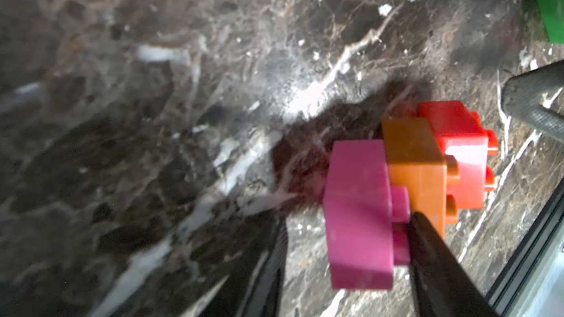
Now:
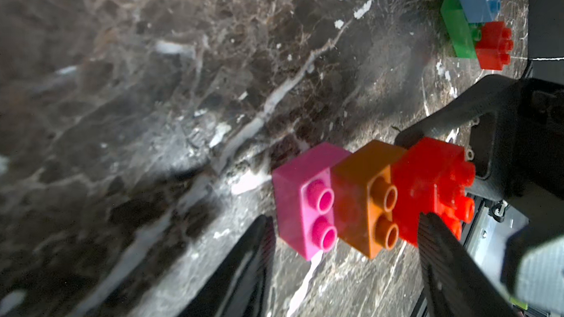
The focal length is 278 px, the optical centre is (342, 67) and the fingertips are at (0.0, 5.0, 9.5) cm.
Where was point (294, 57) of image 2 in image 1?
[322, 55]
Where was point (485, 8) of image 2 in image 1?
out of view
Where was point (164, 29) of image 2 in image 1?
[147, 31]
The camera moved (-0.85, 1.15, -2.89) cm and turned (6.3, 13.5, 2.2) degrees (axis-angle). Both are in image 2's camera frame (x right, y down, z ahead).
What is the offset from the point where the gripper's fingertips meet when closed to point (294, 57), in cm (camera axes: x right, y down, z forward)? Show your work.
Match in image 1: (322, 55)
Lens distortion: small
With the camera's turn undone = (322, 55) rotated by (-6.3, -13.5, -2.2) degrees = (254, 88)
Shift in x = 254 - 294 = -40 px
Pixels from centre = 254 - 342 = -88 px
Depth = (focal length * move right - pixels from centre * move ahead) / shift = (278 * (-0.85) - (-88) * (-2.89)) / (-40) = (-236.3 - 254.32) / (-40) = -490.62 / (-40) = 12.3 cm
Right of the camera = (x - centre x) * depth / focal length = (294 - 342) * 12.3 / 278 = -2.1 cm
Down from the camera = (y - centre y) * depth / focal length = (57 - 67) * 12.3 / 278 = -0.4 cm
Offset = (right, down, depth) - fingertips = (-2.1, -0.4, 12.3) - (0.0, 5.0, 9.5) = (-2.1, -5.4, 2.8) cm
Between the fingers? no
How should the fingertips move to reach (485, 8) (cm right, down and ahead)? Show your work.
Match in image 1: out of view, so can't triangulate
Estimated depth ~ 21.6 cm
Right of the camera ~ 11.2 cm
Down from the camera ~ -4.4 cm
Offset = (right, down, depth) - fingertips = (11.2, -4.4, 21.6) - (0.0, 5.0, 9.5) = (11.2, -9.4, 12.1) cm
Between the fingers? no
